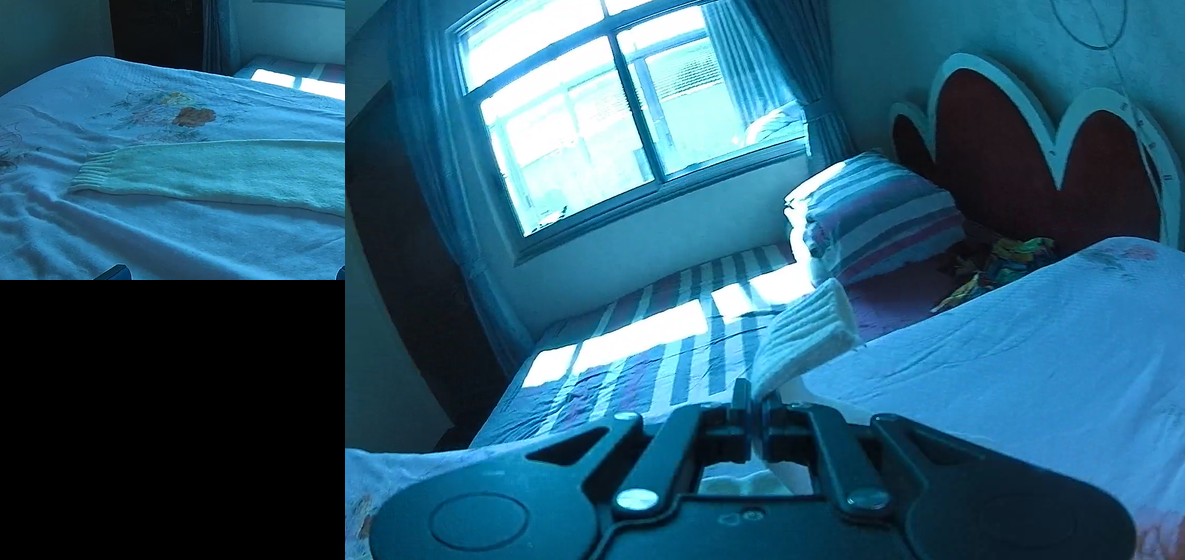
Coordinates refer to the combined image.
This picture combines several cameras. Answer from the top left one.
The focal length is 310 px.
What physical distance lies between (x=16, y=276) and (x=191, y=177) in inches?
7.66

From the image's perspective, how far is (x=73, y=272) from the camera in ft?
0.76

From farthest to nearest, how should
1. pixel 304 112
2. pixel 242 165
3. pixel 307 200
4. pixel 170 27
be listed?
pixel 170 27, pixel 304 112, pixel 242 165, pixel 307 200

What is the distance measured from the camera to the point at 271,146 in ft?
1.11

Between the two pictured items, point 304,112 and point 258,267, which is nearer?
point 258,267

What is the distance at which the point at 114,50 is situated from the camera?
8.314 ft

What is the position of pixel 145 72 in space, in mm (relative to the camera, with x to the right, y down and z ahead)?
(-56, -133, 604)

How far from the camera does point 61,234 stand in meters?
0.27

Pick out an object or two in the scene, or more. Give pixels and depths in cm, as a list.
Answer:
- flowered white bedspread (193, 272): 21.3 cm
- cream knit sweater (318, 176): 29.0 cm

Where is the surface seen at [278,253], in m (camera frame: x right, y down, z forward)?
(0.081, 0.088, 0.220)

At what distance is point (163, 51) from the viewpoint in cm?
227.3

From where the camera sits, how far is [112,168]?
13.57 inches

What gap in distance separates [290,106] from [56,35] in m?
2.15

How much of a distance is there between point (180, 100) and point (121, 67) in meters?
0.22

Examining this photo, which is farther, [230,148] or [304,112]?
[304,112]

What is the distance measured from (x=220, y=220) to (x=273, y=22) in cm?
183.3

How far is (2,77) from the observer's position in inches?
73.30

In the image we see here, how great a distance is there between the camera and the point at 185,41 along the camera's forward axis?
214.0 centimetres
